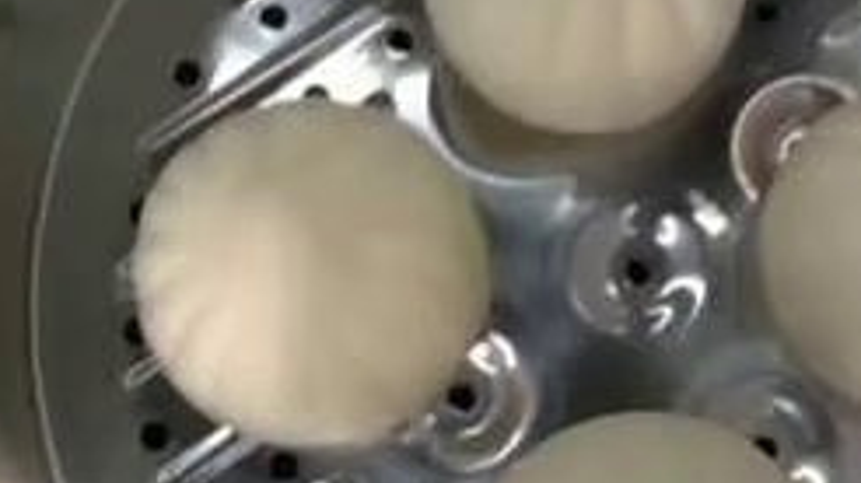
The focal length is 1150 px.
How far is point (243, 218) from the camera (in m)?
0.237
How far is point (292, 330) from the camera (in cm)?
23.4
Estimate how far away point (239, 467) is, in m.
0.268
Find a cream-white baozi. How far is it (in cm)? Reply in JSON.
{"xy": [309, 246], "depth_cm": 23.5}
